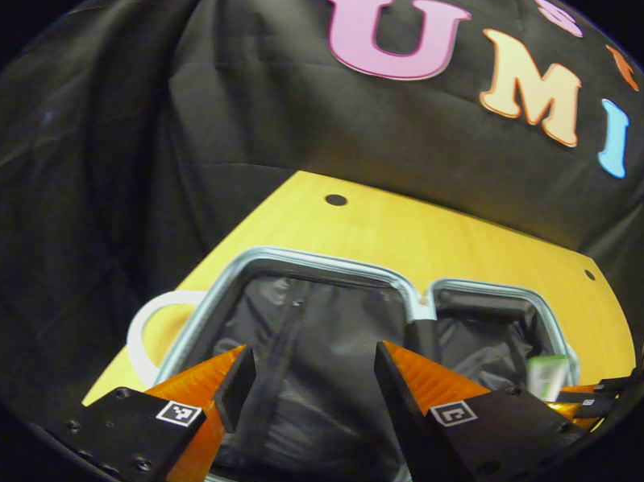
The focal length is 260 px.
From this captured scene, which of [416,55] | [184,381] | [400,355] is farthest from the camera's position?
[416,55]

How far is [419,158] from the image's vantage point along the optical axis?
57.9 centimetres

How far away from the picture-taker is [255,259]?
0.286m

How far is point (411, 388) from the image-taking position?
88mm

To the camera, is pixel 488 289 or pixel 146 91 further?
pixel 146 91

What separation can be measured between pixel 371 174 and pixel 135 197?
0.628m

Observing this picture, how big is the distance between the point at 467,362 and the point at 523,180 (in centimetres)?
56.7

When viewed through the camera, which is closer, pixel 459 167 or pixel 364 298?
pixel 364 298

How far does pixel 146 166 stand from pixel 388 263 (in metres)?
0.643

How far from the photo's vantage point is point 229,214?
78.6cm

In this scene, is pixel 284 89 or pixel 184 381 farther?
pixel 284 89

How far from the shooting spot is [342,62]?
456 mm

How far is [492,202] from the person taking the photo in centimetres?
58.7

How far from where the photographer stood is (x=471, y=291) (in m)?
0.298

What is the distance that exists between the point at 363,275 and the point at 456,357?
0.568 feet

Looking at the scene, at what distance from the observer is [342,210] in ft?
1.807

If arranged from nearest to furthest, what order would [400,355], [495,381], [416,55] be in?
[400,355] < [495,381] < [416,55]

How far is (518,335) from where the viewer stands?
0.946 feet

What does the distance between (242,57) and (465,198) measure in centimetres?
72.6

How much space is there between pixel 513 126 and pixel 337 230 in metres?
0.527

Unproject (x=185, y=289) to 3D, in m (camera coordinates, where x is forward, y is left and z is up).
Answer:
(0.318, 0.189, -0.076)

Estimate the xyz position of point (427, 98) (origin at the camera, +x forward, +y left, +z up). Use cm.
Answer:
(46.8, -24.2, 36.8)

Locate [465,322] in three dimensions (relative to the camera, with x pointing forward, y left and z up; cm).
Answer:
(30.9, -20.4, -13.1)
